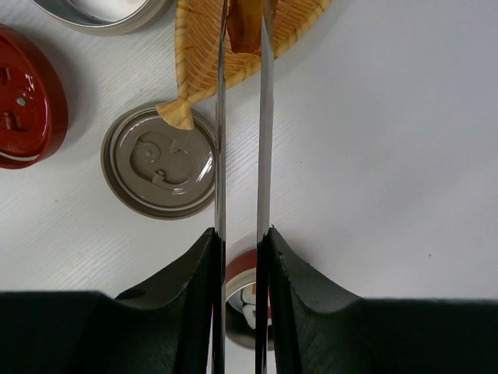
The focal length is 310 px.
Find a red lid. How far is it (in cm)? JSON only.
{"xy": [33, 104], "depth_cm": 25.1}
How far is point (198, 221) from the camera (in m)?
0.336
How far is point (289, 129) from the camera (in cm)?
29.7
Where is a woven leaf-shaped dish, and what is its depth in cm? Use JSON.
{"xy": [198, 15], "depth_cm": 23.0}
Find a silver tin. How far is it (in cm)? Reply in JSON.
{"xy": [96, 17], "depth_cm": 24.1}
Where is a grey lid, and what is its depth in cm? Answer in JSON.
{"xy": [158, 167], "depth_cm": 30.1}
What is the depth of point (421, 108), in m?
0.294
